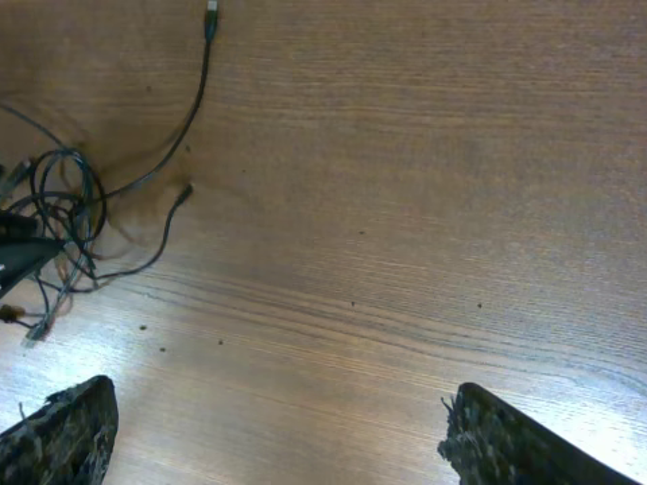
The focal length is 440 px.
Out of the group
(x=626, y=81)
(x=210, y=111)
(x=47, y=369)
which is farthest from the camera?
(x=47, y=369)

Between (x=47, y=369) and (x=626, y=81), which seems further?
(x=47, y=369)

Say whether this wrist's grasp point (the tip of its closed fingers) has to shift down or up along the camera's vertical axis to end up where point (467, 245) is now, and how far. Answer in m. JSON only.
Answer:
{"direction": "up", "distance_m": 0.032}

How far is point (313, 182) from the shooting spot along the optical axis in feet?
1.156

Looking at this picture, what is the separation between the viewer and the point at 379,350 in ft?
1.186

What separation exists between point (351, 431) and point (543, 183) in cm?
24.9

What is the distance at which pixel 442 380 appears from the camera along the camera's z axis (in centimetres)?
35.4

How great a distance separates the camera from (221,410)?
404 mm

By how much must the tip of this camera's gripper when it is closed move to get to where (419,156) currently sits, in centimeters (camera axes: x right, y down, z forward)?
(7.9, -9.8, 23.7)

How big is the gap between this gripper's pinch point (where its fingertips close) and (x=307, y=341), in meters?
0.284

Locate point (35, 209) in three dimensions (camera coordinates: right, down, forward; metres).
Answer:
(-0.291, -0.033, 0.418)

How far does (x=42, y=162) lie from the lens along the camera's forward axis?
1.340 feet

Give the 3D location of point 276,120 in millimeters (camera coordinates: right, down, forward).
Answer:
(-38, -98, 351)

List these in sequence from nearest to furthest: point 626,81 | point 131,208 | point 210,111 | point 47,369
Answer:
point 626,81
point 210,111
point 131,208
point 47,369

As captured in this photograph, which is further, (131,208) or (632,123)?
(131,208)

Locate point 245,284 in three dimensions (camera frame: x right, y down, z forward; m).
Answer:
(-0.068, 0.037, 0.379)

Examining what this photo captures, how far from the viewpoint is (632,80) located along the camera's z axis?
29.6 centimetres

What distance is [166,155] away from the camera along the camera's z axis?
1.238 feet

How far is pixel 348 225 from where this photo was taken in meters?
0.351

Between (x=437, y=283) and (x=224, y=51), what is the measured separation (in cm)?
25.2

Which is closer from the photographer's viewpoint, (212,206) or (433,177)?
(433,177)

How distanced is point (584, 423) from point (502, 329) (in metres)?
0.090

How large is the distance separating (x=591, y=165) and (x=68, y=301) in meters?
0.470

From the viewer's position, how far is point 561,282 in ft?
1.062

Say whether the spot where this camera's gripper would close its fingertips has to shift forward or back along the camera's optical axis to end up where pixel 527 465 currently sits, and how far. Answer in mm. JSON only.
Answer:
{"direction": "back", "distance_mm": 25}

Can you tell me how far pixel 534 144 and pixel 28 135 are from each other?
0.448m

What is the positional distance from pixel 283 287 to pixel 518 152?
0.205m
